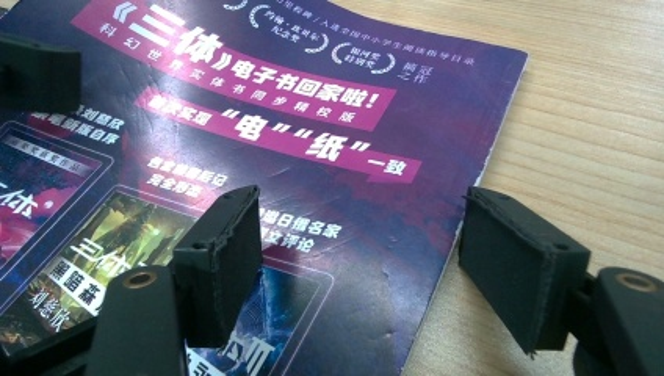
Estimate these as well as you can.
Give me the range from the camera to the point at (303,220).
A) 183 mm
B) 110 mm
B) 110 mm
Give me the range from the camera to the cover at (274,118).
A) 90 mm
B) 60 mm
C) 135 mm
C) 135 mm
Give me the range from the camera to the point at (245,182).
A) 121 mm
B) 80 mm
A) 121 mm
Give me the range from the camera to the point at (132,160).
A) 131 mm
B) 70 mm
A) 131 mm
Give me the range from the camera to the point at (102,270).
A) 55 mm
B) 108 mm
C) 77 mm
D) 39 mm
B) 108 mm
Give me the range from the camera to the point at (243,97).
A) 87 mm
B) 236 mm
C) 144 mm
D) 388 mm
C) 144 mm
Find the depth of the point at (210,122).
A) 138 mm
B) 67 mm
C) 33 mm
A) 138 mm
